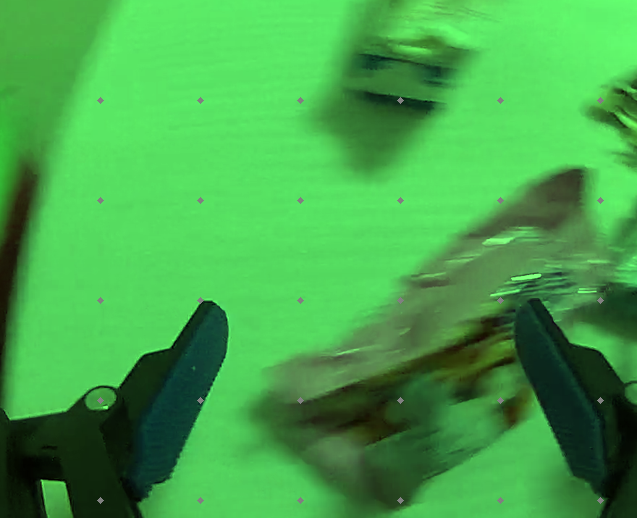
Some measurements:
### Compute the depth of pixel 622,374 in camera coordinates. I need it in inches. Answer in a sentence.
The estimated depth of pixel 622,374 from the camera is 7 in.

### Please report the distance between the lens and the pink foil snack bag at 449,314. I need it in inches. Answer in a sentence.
The range from the camera to the pink foil snack bag at 449,314 is 6 in.

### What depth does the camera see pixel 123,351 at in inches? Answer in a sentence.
Pixel 123,351 is at a depth of 7 in.

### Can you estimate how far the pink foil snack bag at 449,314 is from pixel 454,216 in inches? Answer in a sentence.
The vector from pixel 454,216 to the pink foil snack bag at 449,314 has a length of 3 in.

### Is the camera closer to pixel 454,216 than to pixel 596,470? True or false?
False

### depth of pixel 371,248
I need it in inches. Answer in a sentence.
In camera coordinates, pixel 371,248 has a depth of 8 in.

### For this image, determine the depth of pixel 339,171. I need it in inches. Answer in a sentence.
From the viewpoint of this photo, pixel 339,171 is 8 in away.

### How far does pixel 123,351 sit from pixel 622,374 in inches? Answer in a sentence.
A straight line from pixel 622,374 to pixel 123,351 would be 9 in long.

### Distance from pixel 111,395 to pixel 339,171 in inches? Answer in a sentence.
A string stretched from pixel 339,171 to pixel 111,395 would measure 6 in.

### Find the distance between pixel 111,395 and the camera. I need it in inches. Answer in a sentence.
The depth of pixel 111,395 is 3 in.

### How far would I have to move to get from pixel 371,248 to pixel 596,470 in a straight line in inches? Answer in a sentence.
In the real scene, pixel 371,248 and pixel 596,470 are separated by 6 in, point to point.

